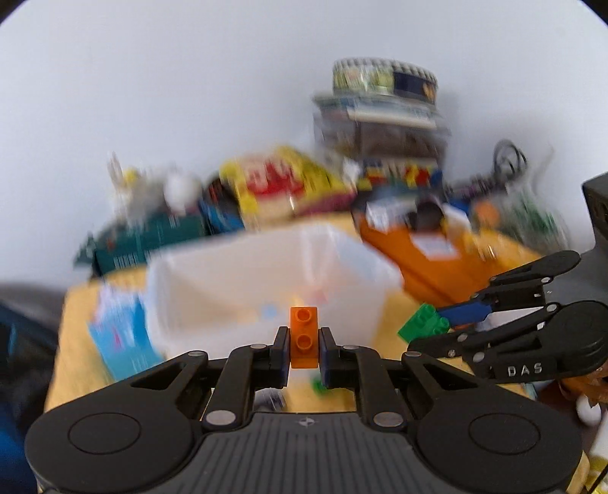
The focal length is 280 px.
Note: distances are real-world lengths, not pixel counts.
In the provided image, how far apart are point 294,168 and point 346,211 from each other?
0.15 meters

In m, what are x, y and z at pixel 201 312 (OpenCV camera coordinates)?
(-0.147, 0.060, 0.388)

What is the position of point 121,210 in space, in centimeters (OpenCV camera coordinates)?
(-38.7, -12.8, 50.5)

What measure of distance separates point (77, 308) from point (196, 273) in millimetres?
262

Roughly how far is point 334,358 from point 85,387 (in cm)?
36.0

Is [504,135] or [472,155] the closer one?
[504,135]

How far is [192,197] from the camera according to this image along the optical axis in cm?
60.3

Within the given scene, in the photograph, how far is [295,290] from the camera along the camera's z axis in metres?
0.45

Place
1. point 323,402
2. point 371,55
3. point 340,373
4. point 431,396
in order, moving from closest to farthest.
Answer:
point 431,396 < point 340,373 < point 323,402 < point 371,55

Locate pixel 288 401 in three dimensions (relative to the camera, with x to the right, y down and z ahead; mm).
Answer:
(-18, 154, 309)

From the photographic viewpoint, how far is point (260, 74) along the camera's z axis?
605mm

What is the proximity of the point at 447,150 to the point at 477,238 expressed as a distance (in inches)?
12.14

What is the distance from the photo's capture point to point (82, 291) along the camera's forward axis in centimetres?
40.8

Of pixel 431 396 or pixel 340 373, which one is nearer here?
pixel 431 396

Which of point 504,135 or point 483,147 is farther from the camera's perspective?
point 483,147

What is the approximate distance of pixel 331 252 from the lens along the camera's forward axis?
1.390 ft

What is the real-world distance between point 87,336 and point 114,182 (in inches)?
11.10

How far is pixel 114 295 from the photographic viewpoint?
401mm

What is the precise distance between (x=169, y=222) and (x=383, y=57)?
0.81m

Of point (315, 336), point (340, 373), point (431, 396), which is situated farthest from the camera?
point (315, 336)

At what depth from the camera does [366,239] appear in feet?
1.97

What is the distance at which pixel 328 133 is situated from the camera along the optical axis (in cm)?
65.1

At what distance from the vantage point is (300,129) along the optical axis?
2.379 feet
